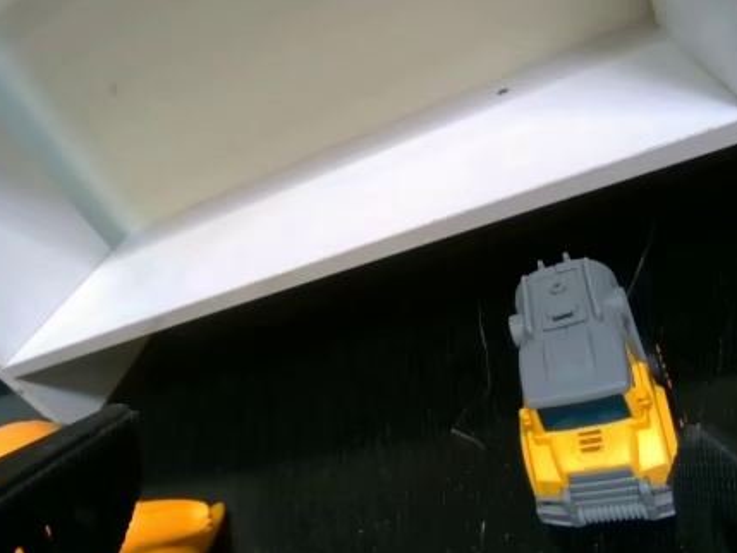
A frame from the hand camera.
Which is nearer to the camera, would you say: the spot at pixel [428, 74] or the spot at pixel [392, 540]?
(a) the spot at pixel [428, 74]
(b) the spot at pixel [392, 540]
(b) the spot at pixel [392, 540]

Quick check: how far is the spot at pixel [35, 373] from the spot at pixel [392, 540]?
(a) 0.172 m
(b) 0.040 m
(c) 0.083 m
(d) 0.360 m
(d) 0.360 m

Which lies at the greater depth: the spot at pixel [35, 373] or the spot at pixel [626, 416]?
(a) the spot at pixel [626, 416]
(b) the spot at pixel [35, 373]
(b) the spot at pixel [35, 373]

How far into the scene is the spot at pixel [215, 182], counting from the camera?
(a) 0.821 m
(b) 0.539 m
(b) 0.539 m

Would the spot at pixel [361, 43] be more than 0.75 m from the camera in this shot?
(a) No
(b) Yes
(a) No

